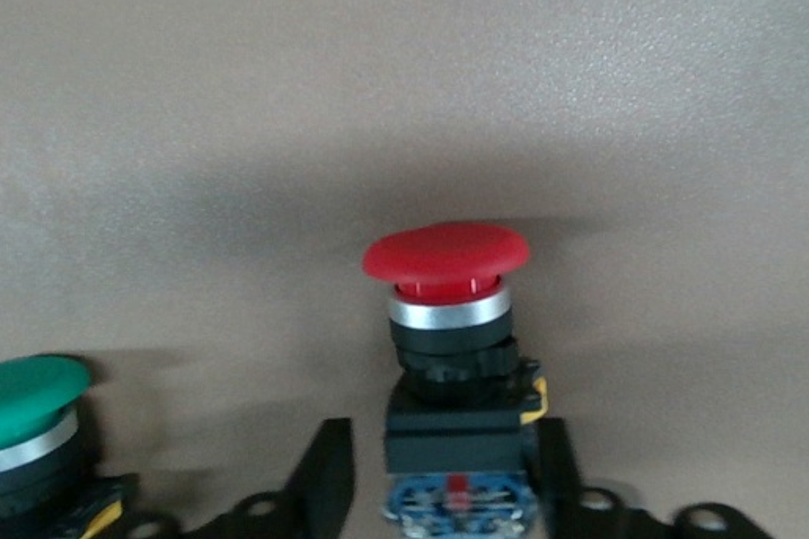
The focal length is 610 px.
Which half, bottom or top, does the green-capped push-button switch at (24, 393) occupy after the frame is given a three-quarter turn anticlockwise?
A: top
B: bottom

A: top

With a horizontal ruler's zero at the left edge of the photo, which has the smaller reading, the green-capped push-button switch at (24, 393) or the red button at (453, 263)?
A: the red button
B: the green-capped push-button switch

B: the green-capped push-button switch

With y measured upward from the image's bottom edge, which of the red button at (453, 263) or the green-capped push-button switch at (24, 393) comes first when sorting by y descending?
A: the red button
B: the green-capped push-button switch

A: the red button

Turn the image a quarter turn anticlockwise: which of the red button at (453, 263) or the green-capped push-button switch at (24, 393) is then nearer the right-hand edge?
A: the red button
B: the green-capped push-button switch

B: the green-capped push-button switch

